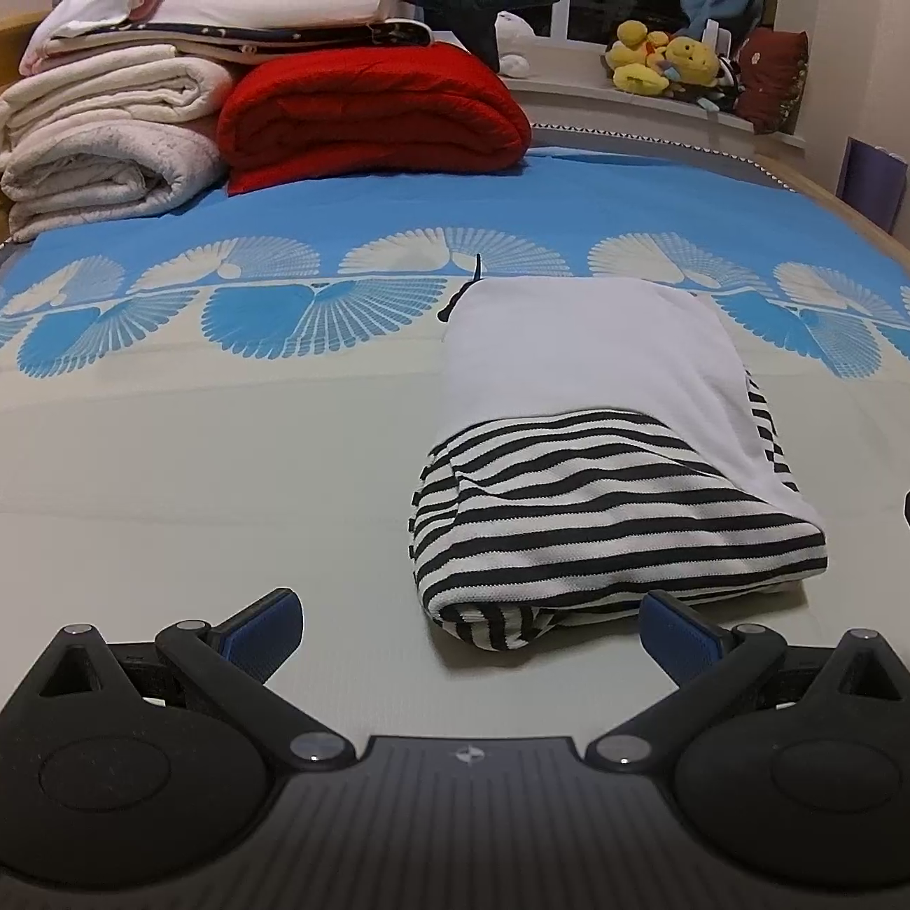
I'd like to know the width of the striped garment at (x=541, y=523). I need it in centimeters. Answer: I'd estimate 11 centimeters.
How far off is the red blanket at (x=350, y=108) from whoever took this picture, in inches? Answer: The depth is 28 inches.
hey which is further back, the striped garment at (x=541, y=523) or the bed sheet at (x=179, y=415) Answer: The farther one is the bed sheet.
